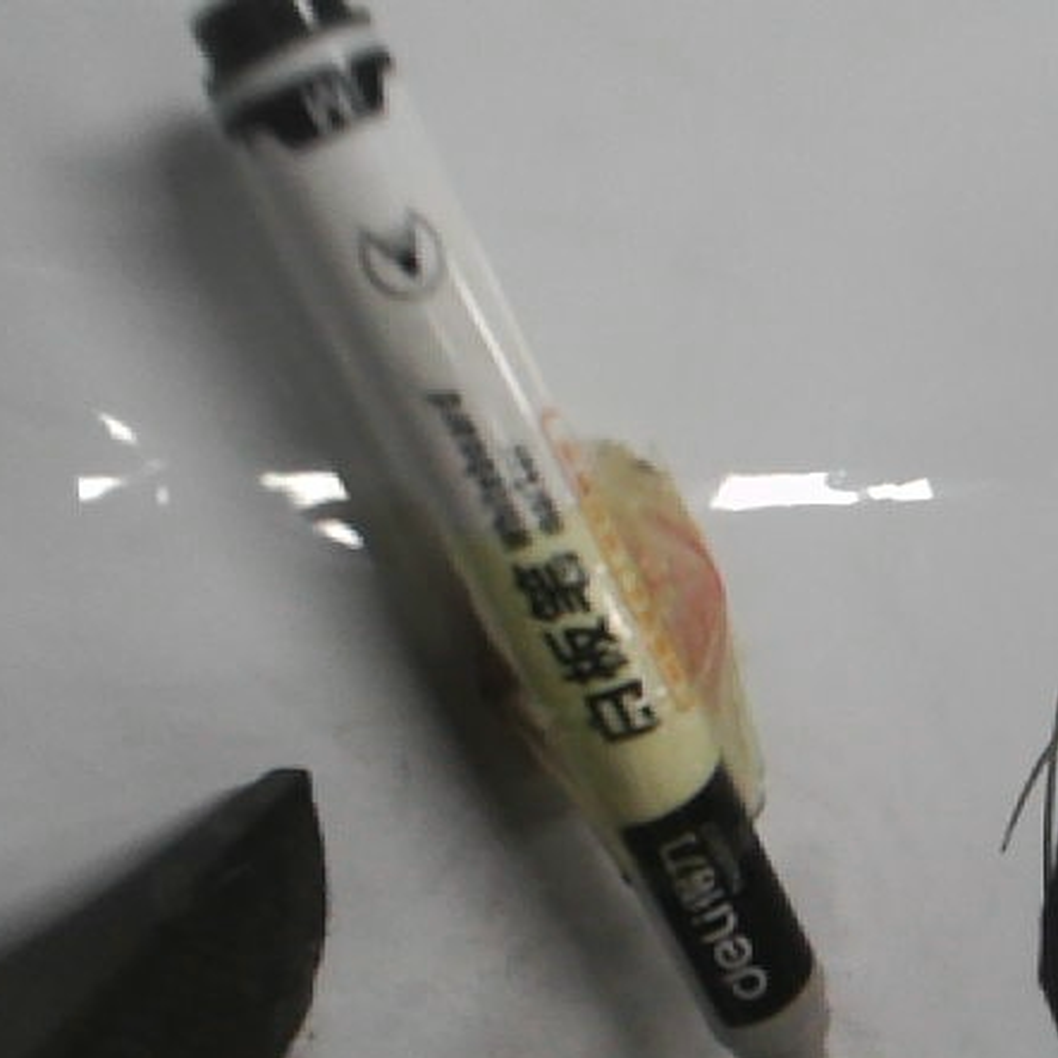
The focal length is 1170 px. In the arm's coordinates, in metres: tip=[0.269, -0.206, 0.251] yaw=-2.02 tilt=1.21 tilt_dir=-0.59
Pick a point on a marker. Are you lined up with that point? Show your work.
Marker: pixel (385, 261)
Spot straight below the gripper: (663, 896)
Error right in the image ≈ -0.045 m
Error up in the image ≈ 0.028 m
Image right, in the arm's axes = (cos(yaw), sin(yaw)) = (cos(-2.02), sin(-2.02)) = (-0.434, -0.901)
Image up, in the arm's axes = (-sin(yaw), cos(yaw)) = (0.901, -0.434)
Move = error right × image right + error up × image up = -0.045 × (-0.434, -0.901) + 0.028 × (0.901, -0.434) = (0.045, 0.028) m
Goal = tip + move = (0.269, -0.206) + (0.045, 0.028) = (0.314, -0.178) m
Distance to move = √(0.045² + 0.028²) = 0.053 m
Lined up (within 0.02 m)? 0.053 ≥ 0.02, so no
